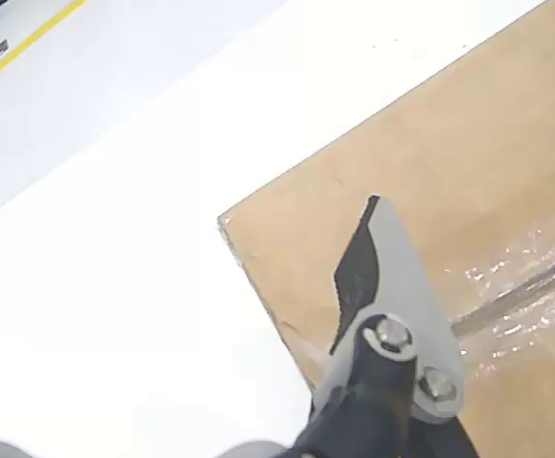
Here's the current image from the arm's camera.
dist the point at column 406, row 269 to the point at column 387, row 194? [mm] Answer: Just about 166 mm.
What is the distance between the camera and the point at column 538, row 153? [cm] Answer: Estimated at 26.1 cm.
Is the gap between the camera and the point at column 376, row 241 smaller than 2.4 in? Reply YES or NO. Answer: NO
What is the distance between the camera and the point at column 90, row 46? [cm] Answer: Looks like 179.2 cm.
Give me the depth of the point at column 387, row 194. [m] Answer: It's about 0.275 m away.
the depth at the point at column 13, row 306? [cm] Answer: Roughly 52.7 cm from the viewpoint.
